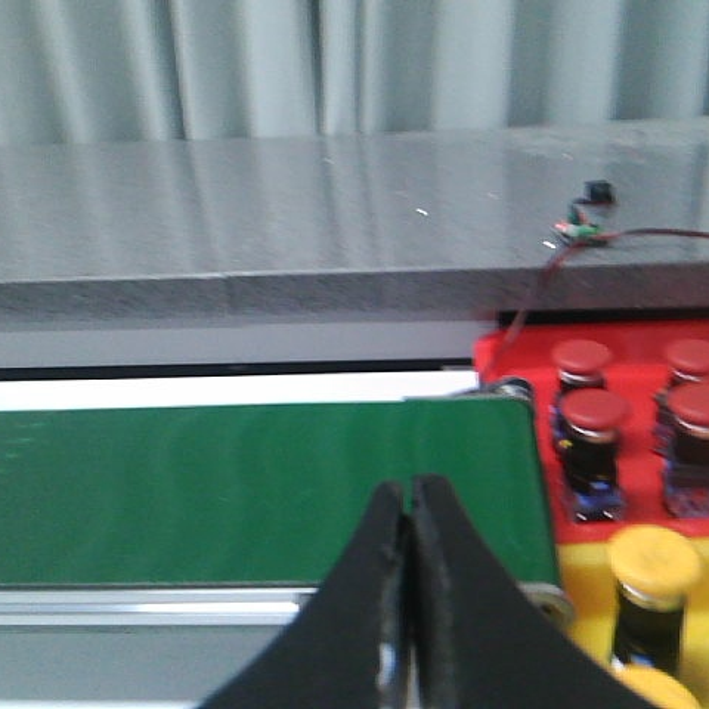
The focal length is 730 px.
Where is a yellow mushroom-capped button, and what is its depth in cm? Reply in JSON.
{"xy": [655, 560], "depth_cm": 29.7}
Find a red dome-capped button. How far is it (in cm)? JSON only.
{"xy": [593, 409], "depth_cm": 40.3}
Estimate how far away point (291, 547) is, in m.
0.33
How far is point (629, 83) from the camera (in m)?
1.10
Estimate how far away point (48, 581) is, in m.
0.32
